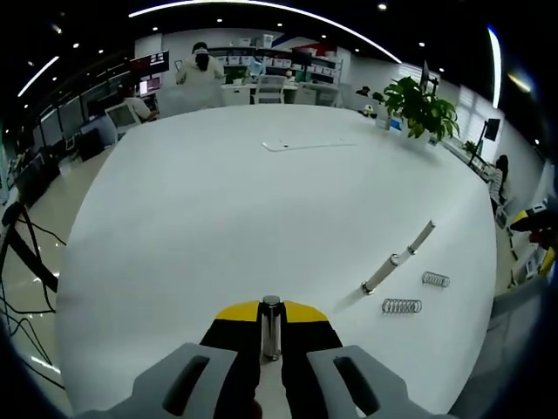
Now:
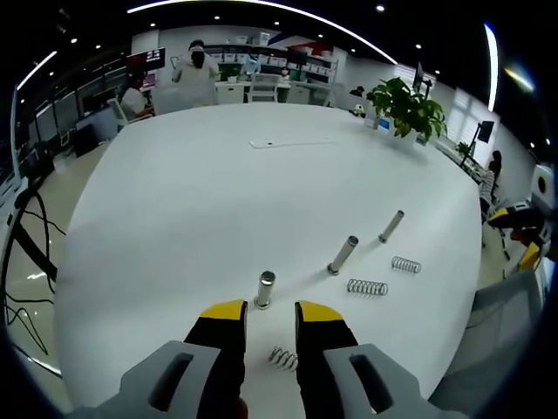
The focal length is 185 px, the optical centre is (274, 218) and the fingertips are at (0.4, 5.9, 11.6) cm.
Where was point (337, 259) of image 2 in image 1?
[374, 278]
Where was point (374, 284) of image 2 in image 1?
[408, 302]
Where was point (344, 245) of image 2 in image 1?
[384, 264]
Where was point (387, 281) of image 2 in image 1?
[420, 298]
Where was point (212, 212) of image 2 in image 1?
[226, 224]
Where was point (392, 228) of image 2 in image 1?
[422, 239]
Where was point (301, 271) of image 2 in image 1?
[330, 290]
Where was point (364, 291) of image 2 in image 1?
[399, 310]
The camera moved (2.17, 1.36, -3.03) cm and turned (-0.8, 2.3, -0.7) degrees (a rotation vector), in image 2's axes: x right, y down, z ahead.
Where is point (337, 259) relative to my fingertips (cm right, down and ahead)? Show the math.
Same point in image 1: (374, 278)
Lens distortion: too large to triangulate
Estimated depth ≈ 18.8 cm
Right of the camera ≈ 6.8 cm
Down from the camera ≈ 4.5 cm
From the fingertips = (right, down, depth) - fingertips = (6.8, 4.5, 18.8) - (0.4, 5.9, 11.6) = (6.4, -1.4, 7.2) cm
Is that point where the fingertips would close? no
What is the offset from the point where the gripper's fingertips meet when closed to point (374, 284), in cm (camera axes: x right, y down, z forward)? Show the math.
Same point in image 1: (408, 302)
Lens distortion: too large to triangulate
Estimated depth ≈ 19.6 cm
Right of the camera ≈ 12.5 cm
Down from the camera ≈ 8.2 cm
From the fingertips = (right, down, depth) - fingertips = (12.5, 8.2, 19.6) - (0.4, 5.9, 11.6) = (12.1, 2.3, 8.0) cm
Is that point where the fingertips would close? no
